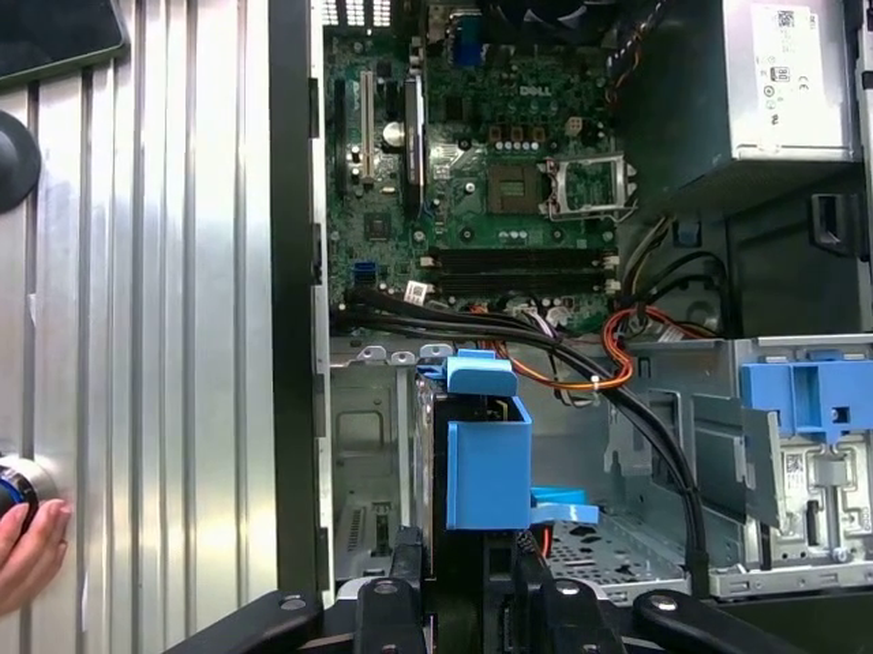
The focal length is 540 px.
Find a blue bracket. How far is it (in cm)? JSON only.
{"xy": [820, 395], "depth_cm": 29.3}
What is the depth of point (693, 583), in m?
0.287
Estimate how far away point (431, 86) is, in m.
0.438
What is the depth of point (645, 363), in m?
0.403
